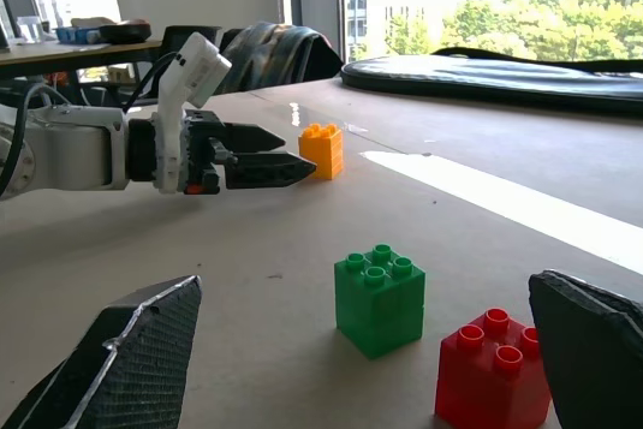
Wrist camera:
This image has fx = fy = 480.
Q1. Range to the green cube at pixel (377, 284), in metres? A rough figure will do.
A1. 0.21 metres

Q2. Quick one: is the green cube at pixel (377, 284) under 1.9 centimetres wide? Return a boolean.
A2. False

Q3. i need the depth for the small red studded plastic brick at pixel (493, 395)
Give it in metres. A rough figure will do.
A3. 0.16 metres

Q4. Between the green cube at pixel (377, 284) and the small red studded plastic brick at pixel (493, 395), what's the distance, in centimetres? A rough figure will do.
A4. 7 centimetres

